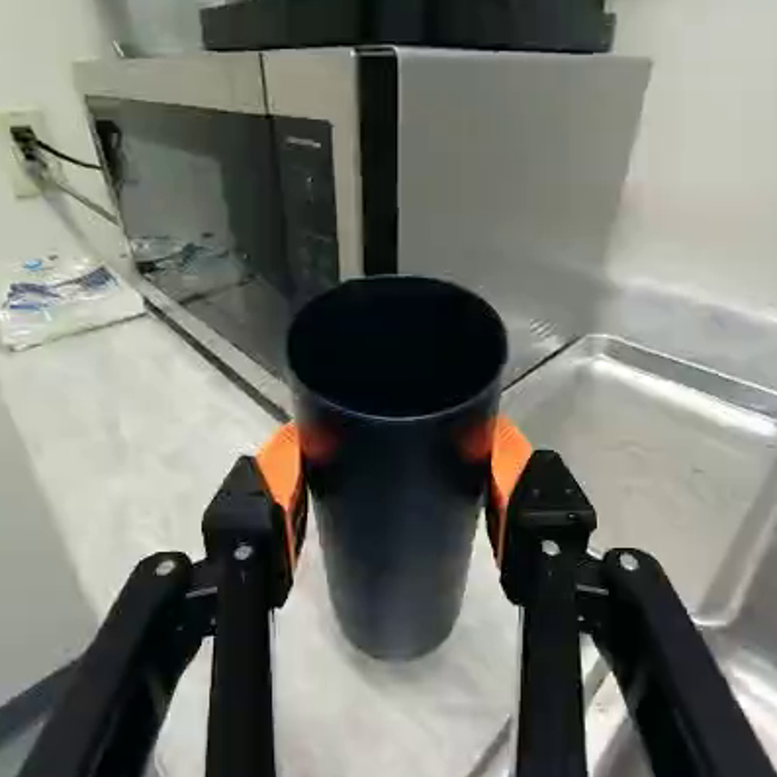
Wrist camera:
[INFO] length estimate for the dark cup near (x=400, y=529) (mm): 173
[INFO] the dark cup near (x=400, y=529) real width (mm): 60
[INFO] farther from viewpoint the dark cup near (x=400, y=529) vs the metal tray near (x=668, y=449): metal tray
